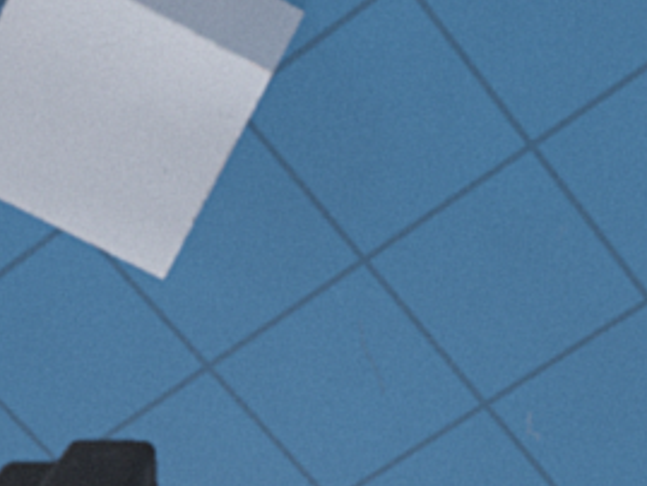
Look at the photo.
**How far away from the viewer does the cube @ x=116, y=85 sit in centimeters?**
about 15.8 cm

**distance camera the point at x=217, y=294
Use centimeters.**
about 20.5 cm

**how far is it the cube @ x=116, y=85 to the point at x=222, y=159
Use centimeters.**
about 1.6 cm

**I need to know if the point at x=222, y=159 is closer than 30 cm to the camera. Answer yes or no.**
yes

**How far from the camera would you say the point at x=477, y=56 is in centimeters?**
about 18.4 cm

